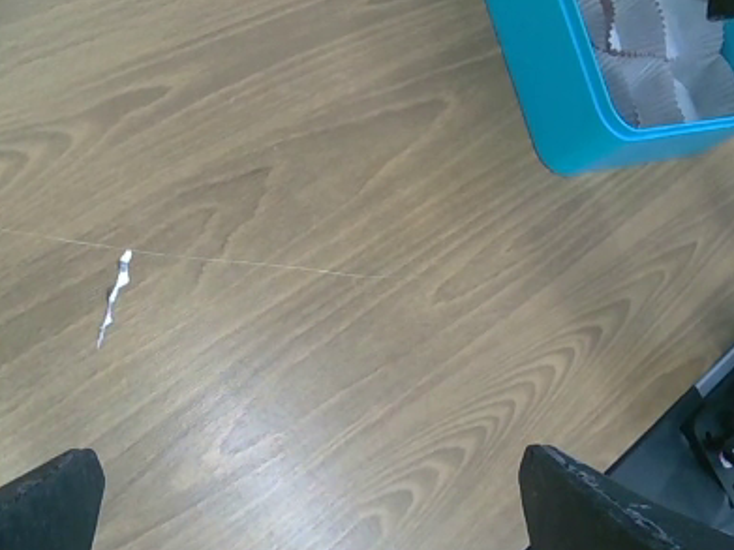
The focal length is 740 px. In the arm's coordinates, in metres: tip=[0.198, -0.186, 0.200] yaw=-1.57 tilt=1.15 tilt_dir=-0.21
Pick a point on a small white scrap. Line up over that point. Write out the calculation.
Small white scrap: at (124, 263)
Where the gripper would land: (125, 507)
Offset right in the image ≈ -0.006 m
Offset up in the image ≈ 0.112 m
Image right, in the arm's axes = (cos(yaw), sin(yaw)) = (cos(-1.57), sin(-1.57)) = (0.001, -1.000)
Image up, in the arm's axes = (-sin(yaw), cos(yaw)) = (1.000, 0.001)
Move = offset right * image right + offset up * image up = -0.006 * (0.001, -1.000) + 0.112 * (1.000, 0.001) = (0.112, 0.006) m
New position = tip + move = (0.198, -0.186) + (0.112, 0.006) = (0.310, -0.180) m
Distance to move = sqrt(0.112^2 + 0.006^2) = 0.112 m
Lined up already (within 0.02 m)? 0.112 >= 0.02, so no
